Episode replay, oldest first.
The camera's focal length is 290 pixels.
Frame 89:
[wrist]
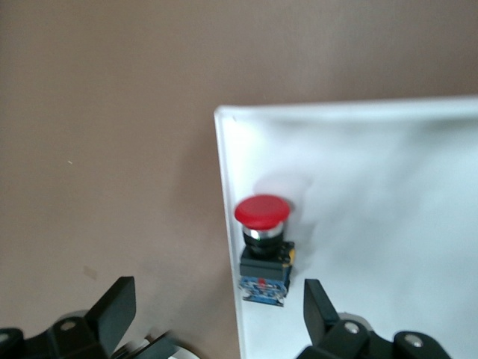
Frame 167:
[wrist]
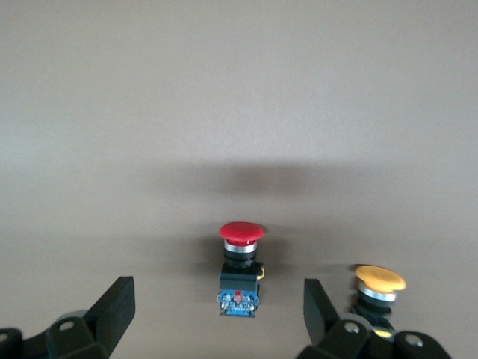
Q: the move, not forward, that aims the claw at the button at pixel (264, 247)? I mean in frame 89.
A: 2.8 cm right and 0.7 cm up, roughly.
